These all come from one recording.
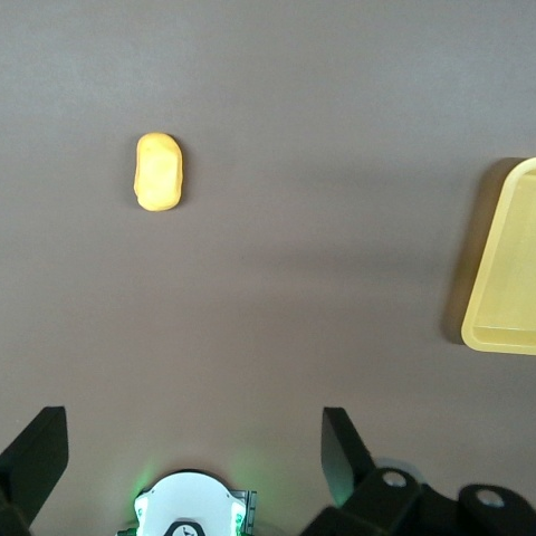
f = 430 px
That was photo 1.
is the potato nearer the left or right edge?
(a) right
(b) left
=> b
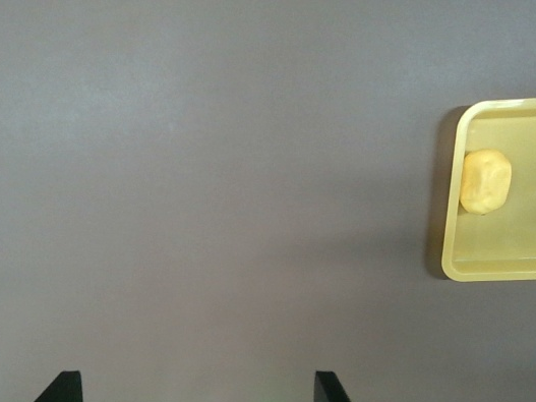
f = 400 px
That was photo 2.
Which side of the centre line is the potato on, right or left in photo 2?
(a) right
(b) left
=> a
